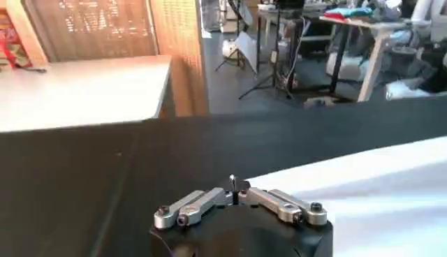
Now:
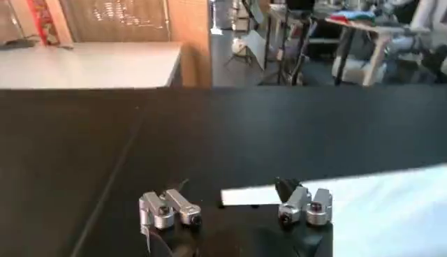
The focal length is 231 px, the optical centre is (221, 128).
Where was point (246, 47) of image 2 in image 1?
[237, 50]
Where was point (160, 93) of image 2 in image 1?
[147, 127]
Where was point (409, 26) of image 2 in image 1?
[410, 21]
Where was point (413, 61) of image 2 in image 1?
[407, 53]
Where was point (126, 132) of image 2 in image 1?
[105, 197]
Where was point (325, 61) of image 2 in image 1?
[318, 58]
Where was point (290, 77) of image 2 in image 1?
[285, 80]
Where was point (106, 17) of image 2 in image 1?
[83, 29]
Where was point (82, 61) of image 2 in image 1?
[56, 86]
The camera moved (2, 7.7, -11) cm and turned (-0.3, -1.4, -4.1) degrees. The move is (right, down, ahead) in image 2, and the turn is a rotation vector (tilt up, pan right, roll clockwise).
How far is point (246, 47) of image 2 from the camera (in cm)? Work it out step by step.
Match in image 1: (237, 50)
Lens distortion: small
With the camera's turn undone = (237, 50) rotated by (0.3, 1.4, 4.1) degrees = (248, 50)
Shift in y = 50 − 47 = 3 px, too small to triangulate
Estimated depth ≈ 366.2 cm
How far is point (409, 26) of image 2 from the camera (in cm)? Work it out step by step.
Match in image 1: (410, 21)
Lens distortion: small
With the camera's turn undone = (410, 21) rotated by (0.3, 1.4, 4.1) degrees = (428, 32)
Shift in x = 428 − 409 = 19 px
Pixels from centre = 428 − 221 = 207 px
Depth = (focal length × move right − pixels from centre × move ahead) ÷ shift = (231 × 2 − 207 × (-11)) ÷ 19 = (462 − (-2277)) ÷ 19 = 2739 ÷ 19 = 144.2 cm
